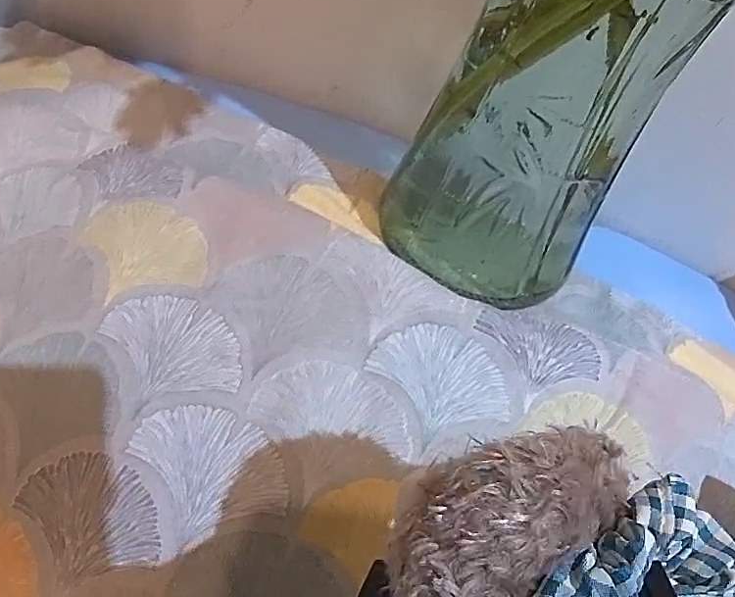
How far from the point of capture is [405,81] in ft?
0.953

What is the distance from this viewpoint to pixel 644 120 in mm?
206

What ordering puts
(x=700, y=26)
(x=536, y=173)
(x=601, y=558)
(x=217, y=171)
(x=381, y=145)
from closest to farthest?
(x=601, y=558), (x=700, y=26), (x=536, y=173), (x=217, y=171), (x=381, y=145)

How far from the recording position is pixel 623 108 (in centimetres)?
19.9

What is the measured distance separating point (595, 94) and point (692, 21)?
0.147 feet

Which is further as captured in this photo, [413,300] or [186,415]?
[413,300]

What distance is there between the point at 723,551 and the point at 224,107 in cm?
29.3

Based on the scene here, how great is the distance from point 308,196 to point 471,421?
124mm

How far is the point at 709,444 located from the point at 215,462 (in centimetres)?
19.9

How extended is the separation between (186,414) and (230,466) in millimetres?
23

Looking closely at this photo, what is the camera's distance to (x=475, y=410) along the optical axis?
0.213m

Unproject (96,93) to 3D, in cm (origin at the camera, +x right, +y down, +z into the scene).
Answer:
(-14.3, -10.9, 27.8)

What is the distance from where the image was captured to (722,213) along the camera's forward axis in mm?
277

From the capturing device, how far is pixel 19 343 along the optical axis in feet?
0.633

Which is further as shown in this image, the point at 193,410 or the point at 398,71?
the point at 398,71

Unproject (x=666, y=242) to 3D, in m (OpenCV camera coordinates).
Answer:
(0.161, -0.036, 0.303)

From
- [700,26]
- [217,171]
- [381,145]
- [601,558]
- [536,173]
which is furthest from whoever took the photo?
[381,145]

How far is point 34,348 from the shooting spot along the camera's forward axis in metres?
0.193

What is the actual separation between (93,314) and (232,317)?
0.053 meters

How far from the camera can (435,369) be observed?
0.220 meters

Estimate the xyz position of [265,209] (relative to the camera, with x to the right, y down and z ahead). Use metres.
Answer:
(-0.044, -0.039, 0.255)

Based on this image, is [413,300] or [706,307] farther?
[706,307]

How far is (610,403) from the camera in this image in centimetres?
22.6
